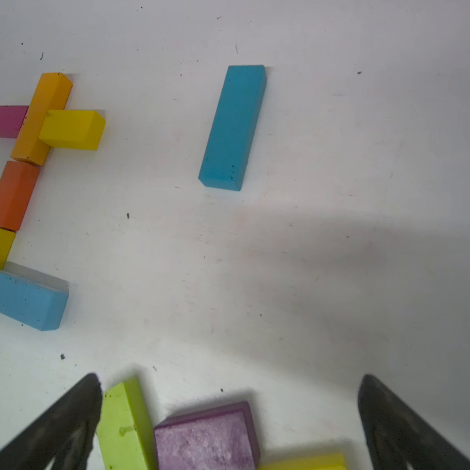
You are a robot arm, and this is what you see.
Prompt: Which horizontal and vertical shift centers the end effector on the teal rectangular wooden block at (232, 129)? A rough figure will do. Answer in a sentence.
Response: In the plane at right angles to the fingers, the tool must move to align with the teal rectangular wooden block at (232, 129) by 0 centimeters to the right and 7 centimeters up.

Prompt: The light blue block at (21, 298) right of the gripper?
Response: No

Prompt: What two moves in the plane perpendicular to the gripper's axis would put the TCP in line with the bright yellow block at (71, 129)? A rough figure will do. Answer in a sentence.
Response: In the gripper frame, pointing the fingers straight at the bright yellow block at (71, 129) calls for a shift of 14 centimeters to the left and 6 centimeters up.

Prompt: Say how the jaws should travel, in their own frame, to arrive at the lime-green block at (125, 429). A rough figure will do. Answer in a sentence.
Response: In the end effector's own frame, reaching the lime-green block at (125, 429) takes a move of 6 centimeters to the left, 9 centimeters down and 4 centimeters forward.

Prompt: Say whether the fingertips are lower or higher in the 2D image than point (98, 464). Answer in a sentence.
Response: In the 2D image, the fingertips appear higher than point (98, 464).

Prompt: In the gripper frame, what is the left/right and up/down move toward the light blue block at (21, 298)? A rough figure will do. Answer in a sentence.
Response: To line the gripper up with the light blue block at (21, 298) in its own frame, it should move 16 centimeters to the left and 5 centimeters down.

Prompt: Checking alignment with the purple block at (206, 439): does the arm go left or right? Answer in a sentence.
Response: In the photo, the purple block at (206, 439) is found to the left of the gripper.

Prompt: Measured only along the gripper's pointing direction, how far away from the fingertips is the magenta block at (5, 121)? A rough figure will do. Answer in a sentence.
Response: In the pointing direction, the distance still to close between the jaws and the magenta block at (5, 121) is 23 centimeters.

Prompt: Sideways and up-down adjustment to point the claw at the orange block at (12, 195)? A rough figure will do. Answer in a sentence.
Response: Centering the claw on the orange block at (12, 195) means moving it 20 centimeters to the left and 1 centimeter up.

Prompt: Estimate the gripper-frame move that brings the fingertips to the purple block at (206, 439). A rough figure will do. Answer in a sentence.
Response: Using the gripper's own axes, the move from the fingertips to the purple block at (206, 439) is 1 centimeter to the left, 8 centimeters down and 3 centimeters forward.

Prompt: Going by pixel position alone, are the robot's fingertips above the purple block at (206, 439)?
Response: Yes.

